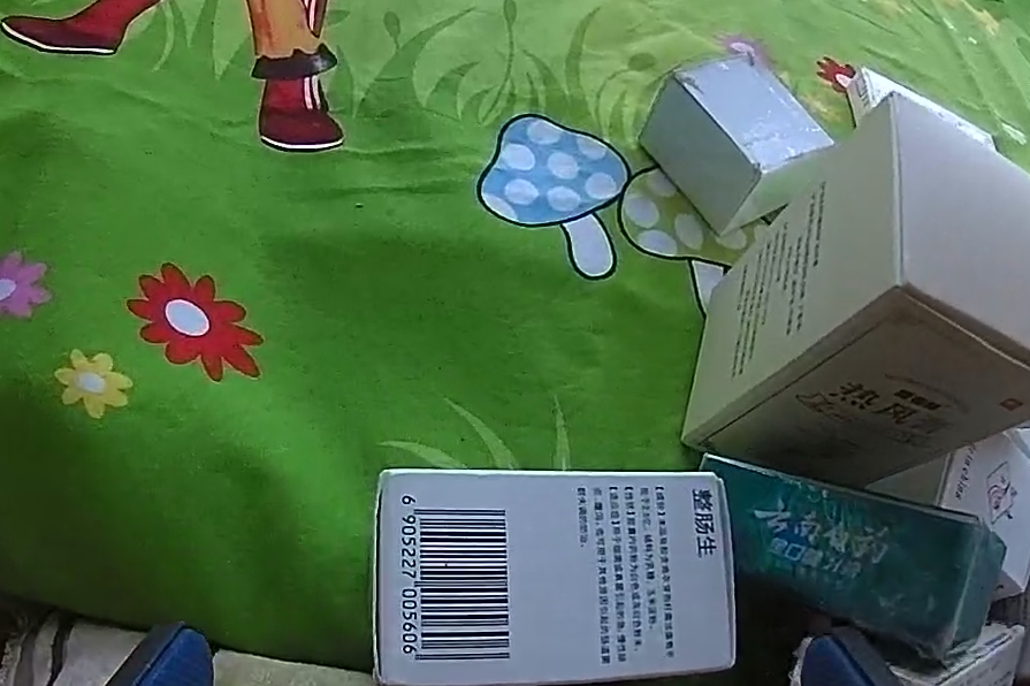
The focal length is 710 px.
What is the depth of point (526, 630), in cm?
12.0
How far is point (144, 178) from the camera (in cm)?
16.5
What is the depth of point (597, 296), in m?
0.195
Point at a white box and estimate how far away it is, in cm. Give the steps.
Location: (508, 578)
Edges: (554, 472), (554, 683)
Span in pixels = 683 - 472 = 211 px
True span ≈ 3.8 cm
Distance from the camera = focal length * true span / span in pixels = 710 * 3.8 / 211 = 12.8 cm
